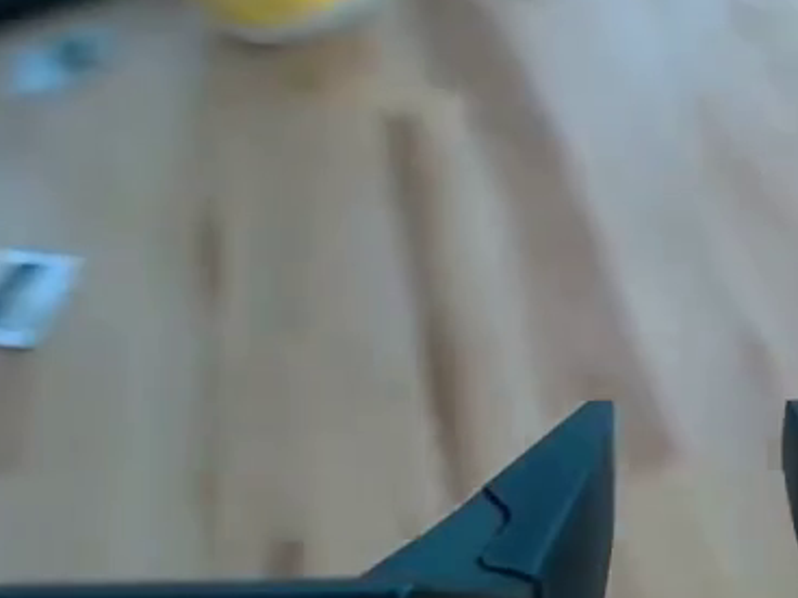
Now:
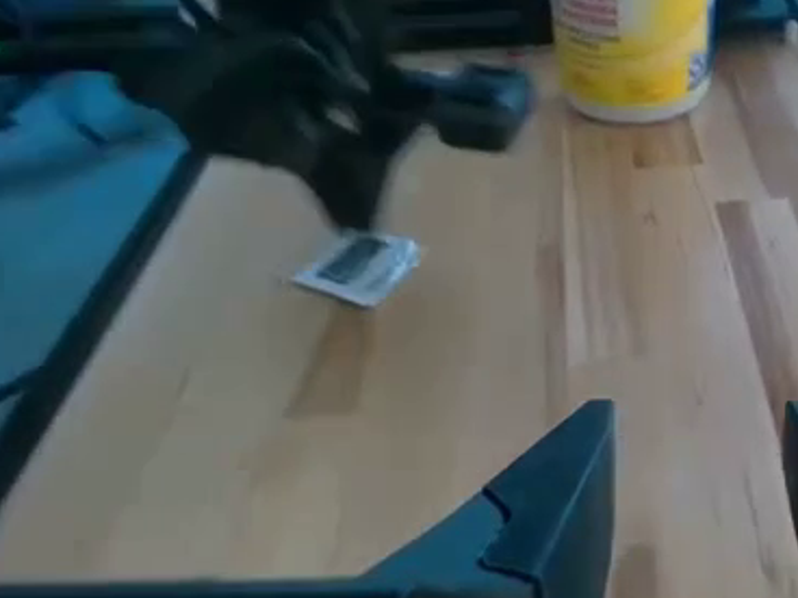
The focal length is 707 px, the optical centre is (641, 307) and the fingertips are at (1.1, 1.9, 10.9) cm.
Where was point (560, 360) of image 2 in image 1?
[219, 359]
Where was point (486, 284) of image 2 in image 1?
[145, 288]
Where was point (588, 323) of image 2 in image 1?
[249, 306]
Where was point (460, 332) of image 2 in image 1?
[119, 352]
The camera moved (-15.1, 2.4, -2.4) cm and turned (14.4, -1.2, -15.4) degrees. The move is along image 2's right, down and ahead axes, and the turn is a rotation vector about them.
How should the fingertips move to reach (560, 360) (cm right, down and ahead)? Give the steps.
In image 1: (219, 359)
Lens distortion: small
With the camera's turn undone = (219, 359) rotated by (-14.4, 1.2, 15.4) degrees = (204, 423)
Disparity in x = 204 - 560 = -356 px
Pixels from centre = 204 - 641 = -437 px
Depth = (focal length · move right - pixels from centre · move ahead) / disparity = (707 · (-15.1) - (-437) · (-2.4)) / (-356) = (-10675.7 - 1048.8) / (-356) = -11724.5 / (-356) = 32.9 cm
Right of the camera = (x - centre x) · depth / focal length = (560 - 641) · 32.9 / 707 = -3.8 cm
Down from the camera = (y - centre y) · depth / focal length = (360 - 307) · 32.9 / 707 = 2.5 cm
From the fingertips = (right, down, depth) - fingertips = (-3.8, 2.5, 32.9) - (1.1, 1.9, 10.9) = (-4.9, 0.6, 22.0) cm
Would the fingertips close on that exact spot? no
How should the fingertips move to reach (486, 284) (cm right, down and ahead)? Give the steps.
In image 1: (145, 288)
Lens distortion: small
With the camera's turn undone = (145, 288) rotated by (-14.4, 1.2, 15.4) degrees = (165, 336)
Disparity in x = 165 - 486 = -321 px
Pixels from centre = 165 - 641 = -476 px
Depth = (focal length · move right - pixels from centre · move ahead) / disparity = (707 · (-15.1) - (-476) · (-2.4)) / (-321) = (-10675.7 - 1142.4) / (-321) = -11818.1 / (-321) = 36.8 cm
Right of the camera = (x - centre x) · depth / focal length = (486 - 641) · 36.8 / 707 = -8.1 cm
Down from the camera = (y - centre y) · depth / focal length = (284 - 307) · 36.8 / 707 = -1.2 cm
From the fingertips = (right, down, depth) - fingertips = (-8.1, -1.2, 36.8) - (1.1, 1.9, 10.9) = (-9.2, -3.1, 25.9) cm
Would the fingertips close on that exact spot? no
